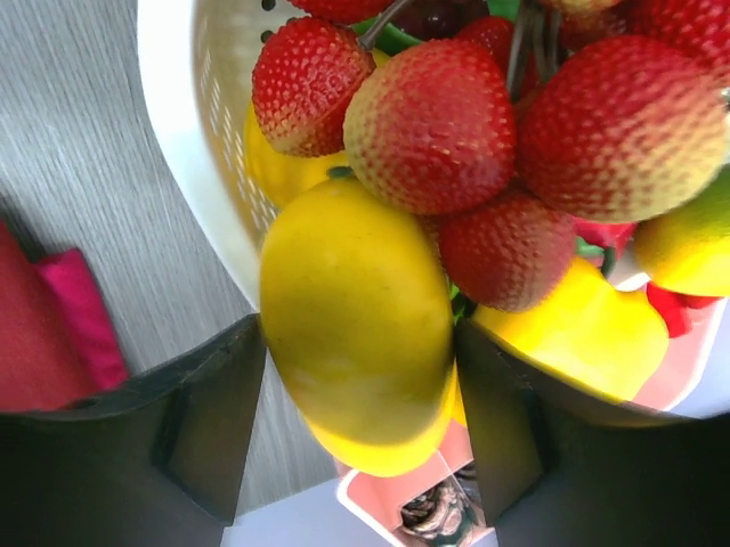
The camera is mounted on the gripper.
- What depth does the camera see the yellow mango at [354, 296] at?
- about 11.1 centimetres
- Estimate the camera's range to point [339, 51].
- about 11.0 centimetres
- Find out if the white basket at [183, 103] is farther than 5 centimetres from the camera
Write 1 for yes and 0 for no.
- 1
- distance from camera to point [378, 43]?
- about 15.8 centimetres
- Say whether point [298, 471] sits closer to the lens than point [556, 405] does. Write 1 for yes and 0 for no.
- 0
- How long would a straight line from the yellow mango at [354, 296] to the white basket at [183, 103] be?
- about 6.3 centimetres
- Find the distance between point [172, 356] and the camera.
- about 25.7 centimetres
